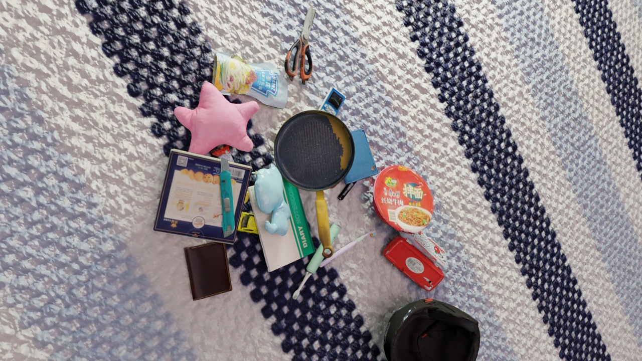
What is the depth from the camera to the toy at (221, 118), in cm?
105.8
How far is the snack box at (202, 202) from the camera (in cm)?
102.2
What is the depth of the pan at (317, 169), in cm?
112.0
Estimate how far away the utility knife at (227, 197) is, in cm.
100.9
